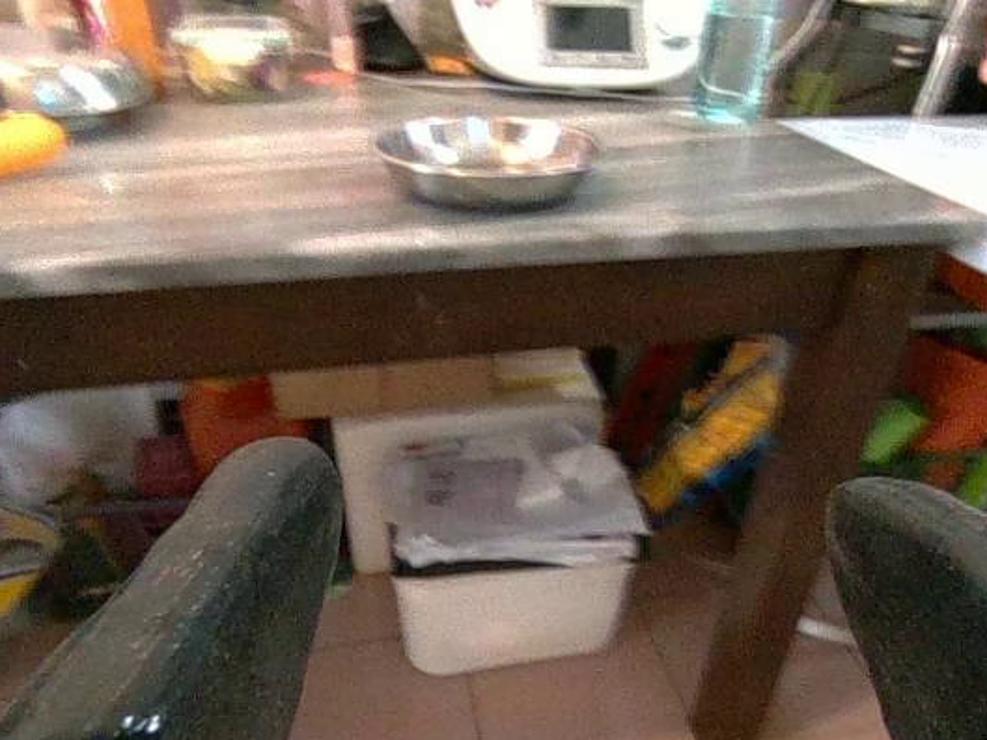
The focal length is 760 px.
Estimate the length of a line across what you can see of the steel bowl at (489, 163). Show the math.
Real size ≈ 13.0 cm
Endpoints: (387, 163), (592, 163)
Size in pixels = 592 - 387 = 205 px
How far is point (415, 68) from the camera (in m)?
0.90
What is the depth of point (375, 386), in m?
1.01
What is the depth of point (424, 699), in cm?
101.6
